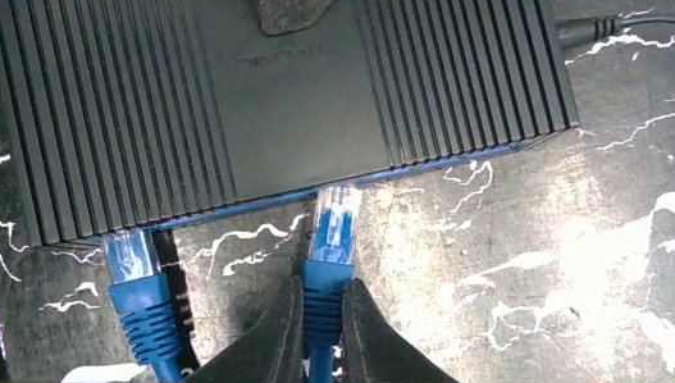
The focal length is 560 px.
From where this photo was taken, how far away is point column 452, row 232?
It's about 16.5 centimeters away.
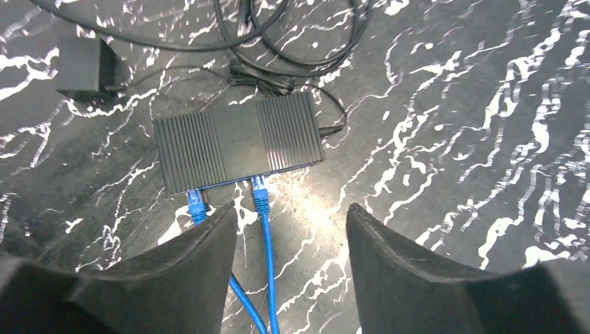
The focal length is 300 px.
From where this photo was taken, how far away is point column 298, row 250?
It's about 28.5 centimeters away.
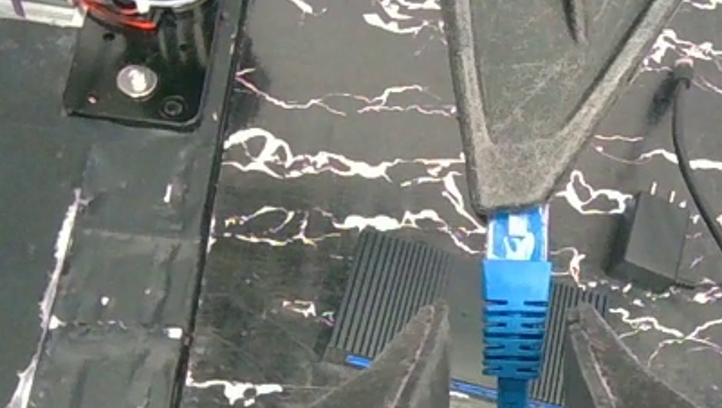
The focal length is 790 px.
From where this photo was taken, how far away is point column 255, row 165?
It's about 45.4 centimeters away.
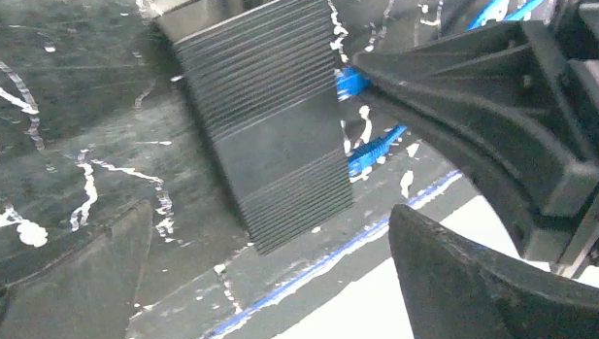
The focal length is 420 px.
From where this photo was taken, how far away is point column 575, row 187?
It's about 13.6 centimeters away.
